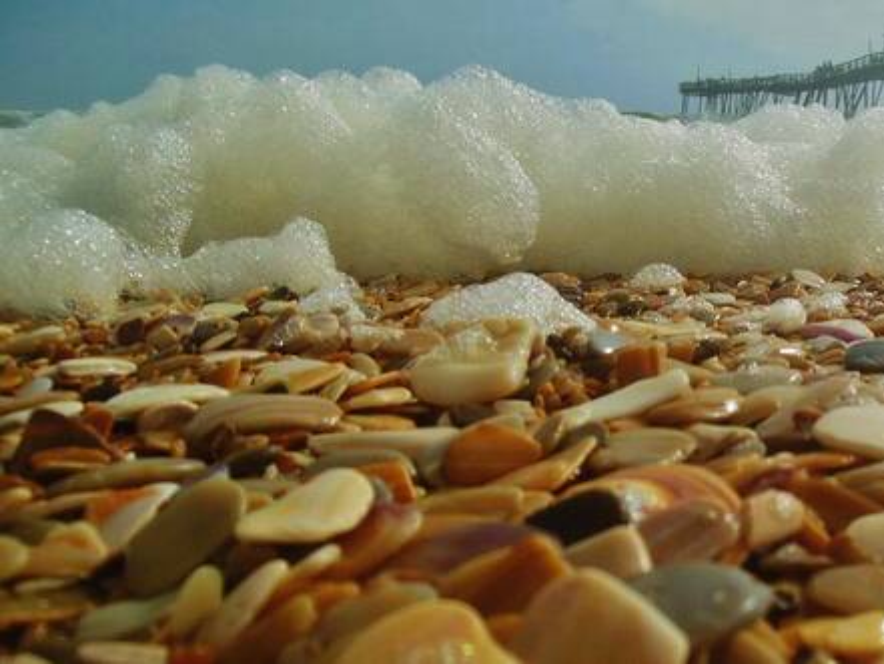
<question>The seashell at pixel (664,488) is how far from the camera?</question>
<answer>181 mm</answer>
